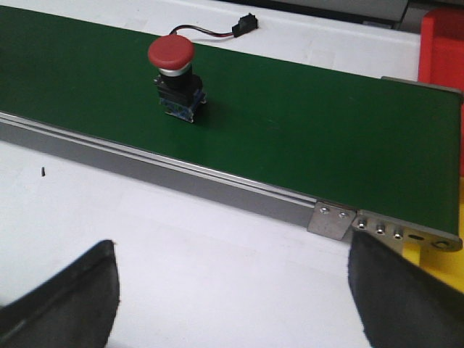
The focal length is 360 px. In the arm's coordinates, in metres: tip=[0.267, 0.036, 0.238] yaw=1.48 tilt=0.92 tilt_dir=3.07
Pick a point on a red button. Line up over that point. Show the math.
Red button: pixel (171, 51)
Where the gripper would land: (247, 333)
Error right in the image ≈ -0.051 m
Error up in the image ≈ 0.196 m
Image right, in the arm's axes = (cos(yaw), sin(yaw)) = (cos(1.48), sin(1.48)) = (0.091, 0.996)
Image up, in the arm's axes = (-sin(yaw), cos(yaw)) = (-0.996, 0.091)
Move = error right × image right + error up × image up = -0.051 × (0.091, 0.996) + 0.196 × (-0.996, 0.091) = (-0.200, -0.033) m
New position = tip + move = (0.267, 0.036) + (-0.200, -0.033) = (0.067, 0.003) m
Distance to move = √((-0.200)² + (-0.033)²) = 0.203 m
Already lined up (within 0.02 m)? 0.203 ≥ 0.02, so no
